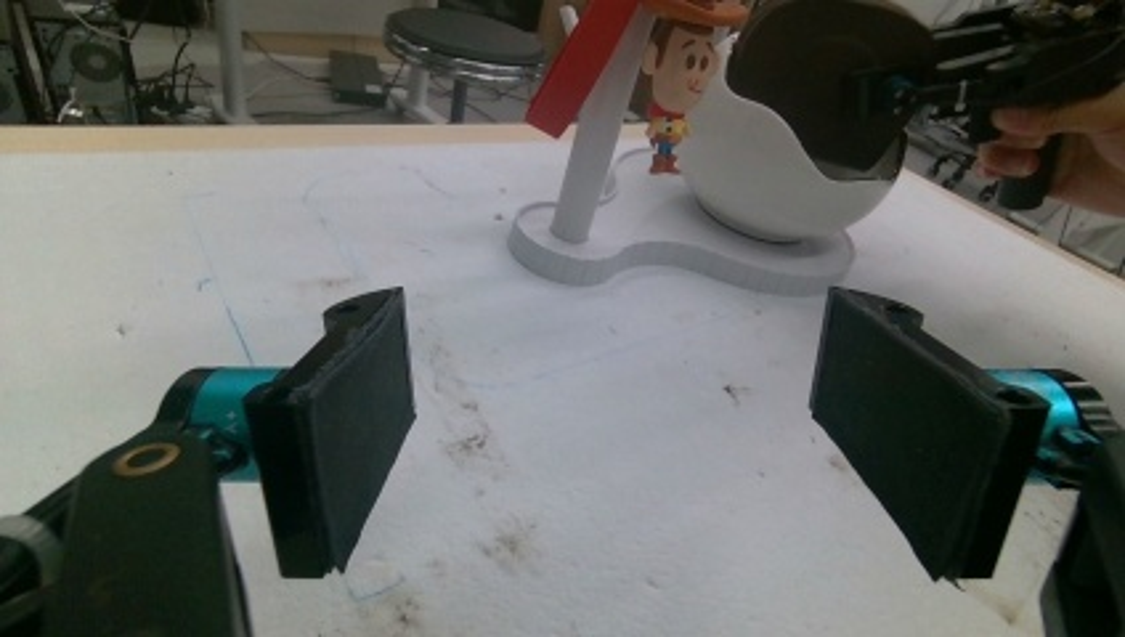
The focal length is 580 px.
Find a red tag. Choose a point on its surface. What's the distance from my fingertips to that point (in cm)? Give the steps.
Where the fingertips would meet: pixel (611, 356), depth ≈ 11.4 cm
Red tag: pixel (593, 43), depth ≈ 22.1 cm
Forward = object depth - fingertip depth = 22.1 - 11.4 = 10.7 cm
Right of the fingertips ≈ 0.2 cm
Down from the fingertips ≈ -11.3 cm
Distance = √(forward² + right² + down²) = √(10.7² + 0.2² + (-11.3)²) = 15.6 cm
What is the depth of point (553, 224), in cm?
29.6
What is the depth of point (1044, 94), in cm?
28.5
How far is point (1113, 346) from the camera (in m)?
0.402
